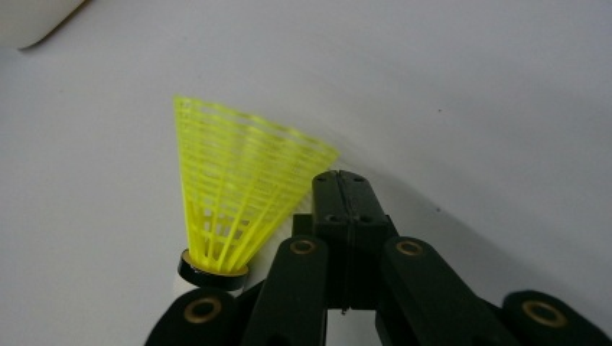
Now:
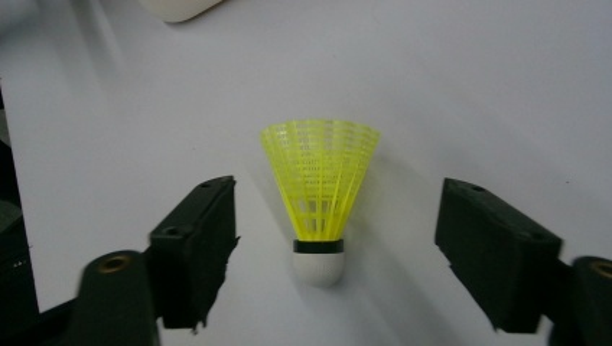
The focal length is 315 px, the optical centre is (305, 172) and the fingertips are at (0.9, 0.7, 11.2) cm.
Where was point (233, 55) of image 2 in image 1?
[86, 66]
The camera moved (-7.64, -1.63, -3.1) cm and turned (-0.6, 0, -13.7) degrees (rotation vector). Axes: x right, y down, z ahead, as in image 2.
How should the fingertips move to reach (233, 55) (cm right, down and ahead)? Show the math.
In image 1: (86, 66)
Lens distortion: small
With the camera's turn undone = (86, 66) rotated by (0.6, 0, 13.7) degrees = (117, 13)
Shift in x = 117 - 233 = -116 px
Pixels from centre = 117 - 305 = -188 px
Depth = (focal length × move right - pixels from centre × move ahead) / shift = (315 × (-7.64) - (-188) × (-3.1)) / (-116) = (-2406.6 - 582.8) / (-116) = -2989.4 / (-116) = 25.8 cm
Right of the camera ≈ -6.0 cm
Down from the camera ≈ -9.7 cm
Offset = (right, down, depth) - fingertips = (-6.0, -9.7, 25.8) - (0.9, 0.7, 11.2) = (-6.9, -10.4, 14.6) cm
If I closed now, would that point be between the fingertips? no
